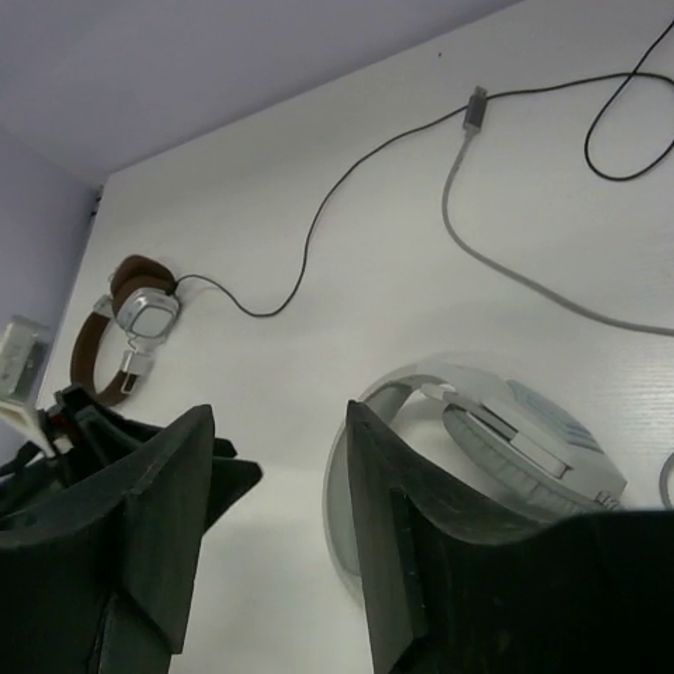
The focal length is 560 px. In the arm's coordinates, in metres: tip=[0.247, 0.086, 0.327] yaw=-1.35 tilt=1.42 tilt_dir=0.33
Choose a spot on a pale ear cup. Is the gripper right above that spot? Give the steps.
Pale ear cup: at (472, 438)
Going straight down, the gripper lands at: (564, 551)
Gap right in the picture ~ -0.020 m
Gap up in the picture ~ 0.058 m
Picture right, in the arm's axes = (cos(yaw), sin(yaw)) = (cos(-1.35), sin(-1.35)) = (0.219, -0.976)
Picture up, in the arm's axes = (-sin(yaw), cos(yaw)) = (0.976, 0.219)
Move = gap right * picture right + gap up * picture up = -0.020 * (0.219, -0.976) + 0.058 * (0.976, 0.219) = (0.052, 0.032) m
Goal = tip + move = (0.247, 0.086) + (0.052, 0.032) = (0.299, 0.118) m
Length of the move = sqrt(0.052**2 + 0.032**2) = 0.061 m
Lined up (within 0.02 m)? 0.061 >= 0.02, so no
